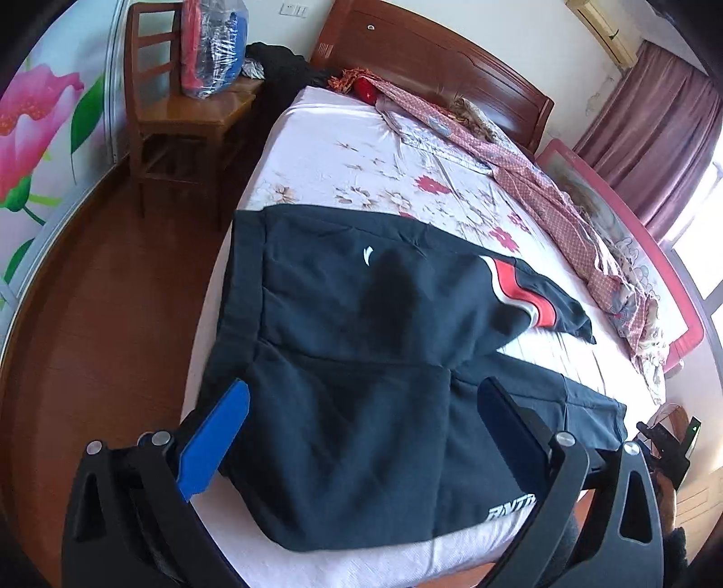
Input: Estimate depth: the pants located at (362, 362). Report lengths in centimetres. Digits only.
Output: 25.1
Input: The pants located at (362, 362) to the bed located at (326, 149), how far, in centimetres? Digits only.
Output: 52.3
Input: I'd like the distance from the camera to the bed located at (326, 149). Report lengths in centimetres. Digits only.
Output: 56.7
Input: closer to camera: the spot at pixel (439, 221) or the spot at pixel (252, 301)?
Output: spot at pixel (252, 301)
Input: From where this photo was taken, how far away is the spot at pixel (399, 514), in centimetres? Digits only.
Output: 18.5
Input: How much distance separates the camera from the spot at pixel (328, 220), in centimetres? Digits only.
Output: 34.8
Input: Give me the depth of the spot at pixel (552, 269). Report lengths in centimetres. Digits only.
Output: 67.9
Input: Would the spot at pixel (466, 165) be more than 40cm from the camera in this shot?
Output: Yep.
